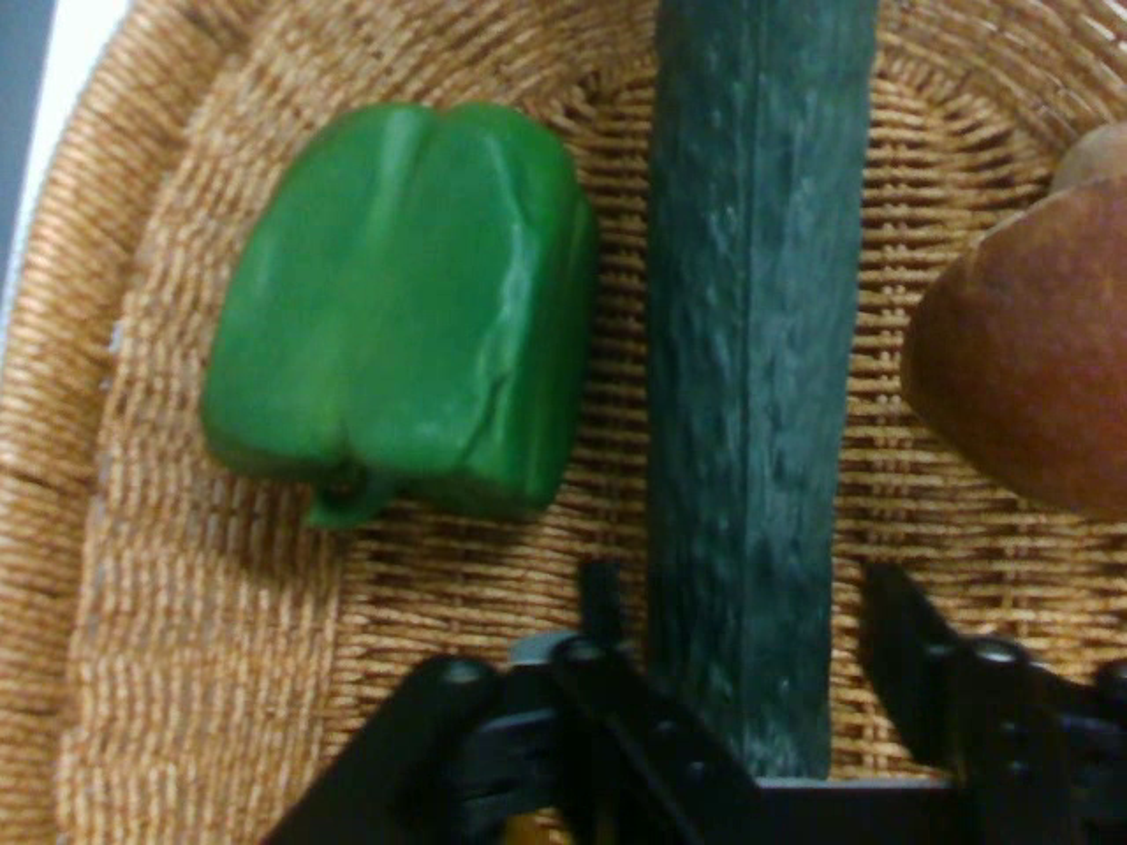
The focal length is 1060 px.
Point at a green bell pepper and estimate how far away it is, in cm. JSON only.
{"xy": [407, 324], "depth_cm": 20.5}
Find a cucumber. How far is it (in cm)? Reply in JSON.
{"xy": [756, 352], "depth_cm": 18.1}
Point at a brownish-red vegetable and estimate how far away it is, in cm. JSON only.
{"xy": [1039, 352], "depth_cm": 17.9}
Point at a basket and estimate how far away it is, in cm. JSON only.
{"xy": [143, 706], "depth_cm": 23.5}
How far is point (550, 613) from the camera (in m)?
0.241
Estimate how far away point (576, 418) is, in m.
0.237
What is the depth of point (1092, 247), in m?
0.174
